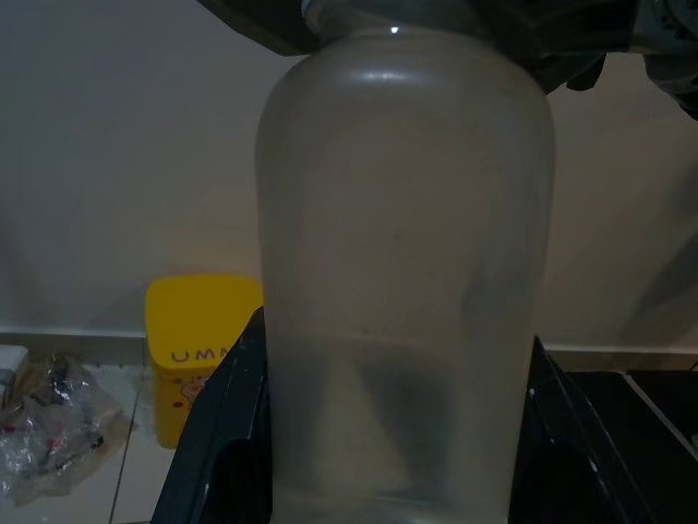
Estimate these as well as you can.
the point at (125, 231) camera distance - 797 mm
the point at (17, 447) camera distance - 756 mm
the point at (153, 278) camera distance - 864 mm
